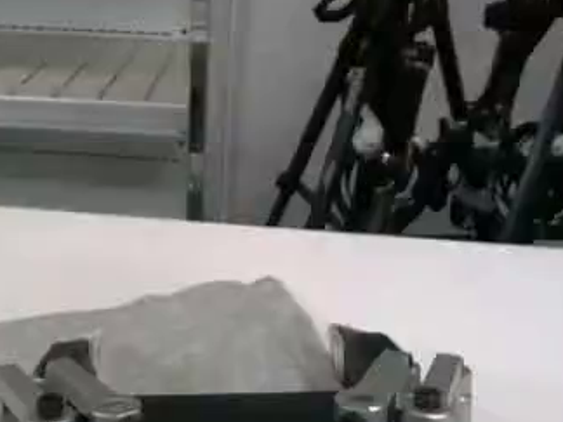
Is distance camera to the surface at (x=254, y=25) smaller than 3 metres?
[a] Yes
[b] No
[a] Yes
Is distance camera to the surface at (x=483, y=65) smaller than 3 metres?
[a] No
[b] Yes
[b] Yes
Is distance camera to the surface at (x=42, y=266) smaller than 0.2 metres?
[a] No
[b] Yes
[a] No
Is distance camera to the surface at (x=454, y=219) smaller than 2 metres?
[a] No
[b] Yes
[b] Yes
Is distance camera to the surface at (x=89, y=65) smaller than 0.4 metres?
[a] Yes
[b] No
[b] No
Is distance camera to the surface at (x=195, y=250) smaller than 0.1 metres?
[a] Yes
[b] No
[b] No
